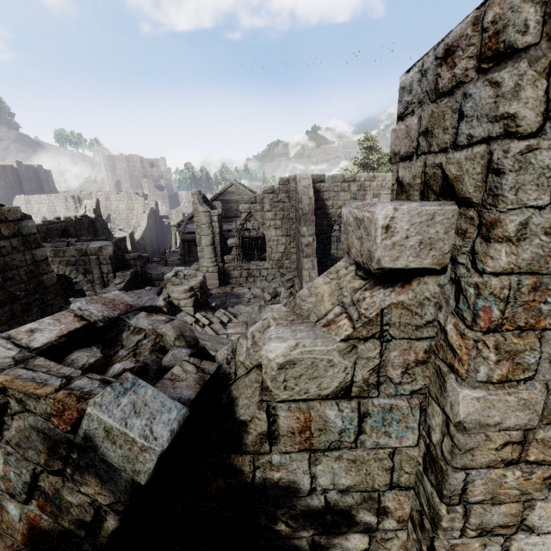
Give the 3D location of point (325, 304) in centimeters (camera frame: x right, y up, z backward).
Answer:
(40, -24, -225)

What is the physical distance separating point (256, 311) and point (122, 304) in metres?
10.1

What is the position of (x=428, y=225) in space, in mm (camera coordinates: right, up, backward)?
(912, 296, -1645)

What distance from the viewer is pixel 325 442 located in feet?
7.00

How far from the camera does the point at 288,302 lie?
2531 mm

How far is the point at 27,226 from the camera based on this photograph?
895 centimetres

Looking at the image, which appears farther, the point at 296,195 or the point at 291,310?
the point at 296,195

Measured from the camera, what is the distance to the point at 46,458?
1559 mm

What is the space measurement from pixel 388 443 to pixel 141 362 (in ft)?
6.60

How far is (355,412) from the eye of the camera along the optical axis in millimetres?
2064

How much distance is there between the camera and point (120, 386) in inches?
62.7

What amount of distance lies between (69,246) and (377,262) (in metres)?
17.6

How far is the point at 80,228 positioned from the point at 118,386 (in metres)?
24.9

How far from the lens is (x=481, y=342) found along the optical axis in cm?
153

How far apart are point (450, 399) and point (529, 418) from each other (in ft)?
1.46

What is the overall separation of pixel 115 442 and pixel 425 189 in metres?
2.47

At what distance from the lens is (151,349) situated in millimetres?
2367

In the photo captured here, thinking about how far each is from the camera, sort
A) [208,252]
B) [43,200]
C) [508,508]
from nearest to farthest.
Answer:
[508,508] → [208,252] → [43,200]

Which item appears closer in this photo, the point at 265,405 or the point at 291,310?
the point at 265,405

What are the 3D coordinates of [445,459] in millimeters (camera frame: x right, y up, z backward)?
(1139, -1231, -1845)

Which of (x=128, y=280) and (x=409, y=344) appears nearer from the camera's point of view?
(x=409, y=344)

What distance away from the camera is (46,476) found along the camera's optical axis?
1.59m

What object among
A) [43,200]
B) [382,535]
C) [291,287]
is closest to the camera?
[382,535]
